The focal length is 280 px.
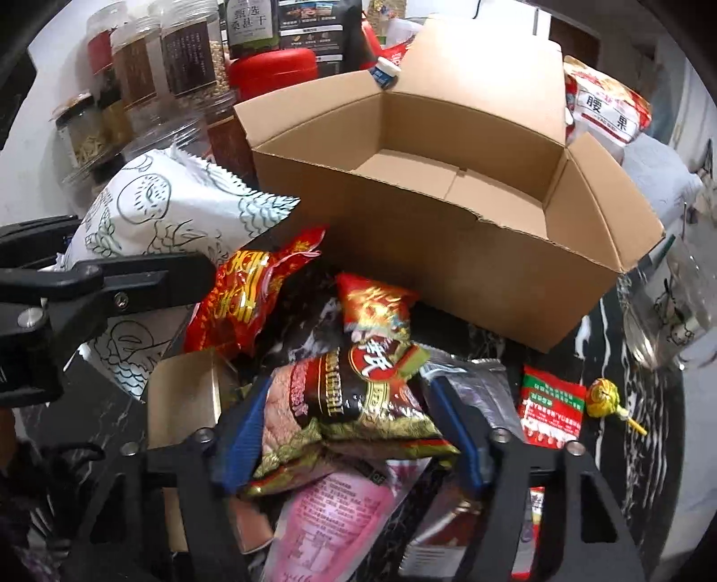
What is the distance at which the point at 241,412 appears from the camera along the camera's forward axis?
84 mm

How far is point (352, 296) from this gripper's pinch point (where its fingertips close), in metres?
0.044

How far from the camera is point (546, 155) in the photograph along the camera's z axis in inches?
9.02

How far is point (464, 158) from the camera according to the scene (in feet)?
0.958

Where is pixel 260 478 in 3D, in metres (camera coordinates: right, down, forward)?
(-0.033, 0.062, 0.081)

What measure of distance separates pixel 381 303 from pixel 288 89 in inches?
7.35

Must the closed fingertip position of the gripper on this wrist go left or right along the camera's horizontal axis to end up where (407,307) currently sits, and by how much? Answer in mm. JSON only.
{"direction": "right", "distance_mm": 28}

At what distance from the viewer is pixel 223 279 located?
0.523 feet

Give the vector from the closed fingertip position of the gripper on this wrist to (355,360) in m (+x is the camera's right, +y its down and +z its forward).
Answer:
(0.000, -0.016, -0.026)

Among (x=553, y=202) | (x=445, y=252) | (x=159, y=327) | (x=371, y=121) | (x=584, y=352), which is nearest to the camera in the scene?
(x=159, y=327)

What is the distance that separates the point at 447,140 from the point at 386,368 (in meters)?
0.312

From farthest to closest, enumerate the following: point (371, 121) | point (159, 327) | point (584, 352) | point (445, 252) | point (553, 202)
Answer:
point (371, 121)
point (553, 202)
point (584, 352)
point (445, 252)
point (159, 327)

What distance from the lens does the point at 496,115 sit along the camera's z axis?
0.230 metres

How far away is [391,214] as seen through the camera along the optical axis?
13.5cm

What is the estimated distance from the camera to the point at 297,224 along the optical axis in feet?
0.599

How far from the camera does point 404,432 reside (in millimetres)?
85

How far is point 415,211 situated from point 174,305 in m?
0.112

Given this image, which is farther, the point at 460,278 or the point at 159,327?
the point at 460,278

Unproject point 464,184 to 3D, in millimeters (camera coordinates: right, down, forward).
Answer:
(129, -140, 278)

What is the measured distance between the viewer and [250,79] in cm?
19.3

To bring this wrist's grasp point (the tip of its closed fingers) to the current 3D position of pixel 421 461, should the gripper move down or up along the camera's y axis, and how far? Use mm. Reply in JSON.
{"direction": "down", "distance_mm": 44}

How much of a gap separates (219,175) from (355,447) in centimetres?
11.3

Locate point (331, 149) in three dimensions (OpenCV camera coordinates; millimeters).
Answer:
(-21, -150, 235)

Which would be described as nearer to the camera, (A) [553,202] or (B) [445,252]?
(B) [445,252]

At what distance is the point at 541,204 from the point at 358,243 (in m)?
0.270

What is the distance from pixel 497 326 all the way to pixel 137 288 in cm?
18.8

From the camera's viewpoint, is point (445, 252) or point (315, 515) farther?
point (445, 252)
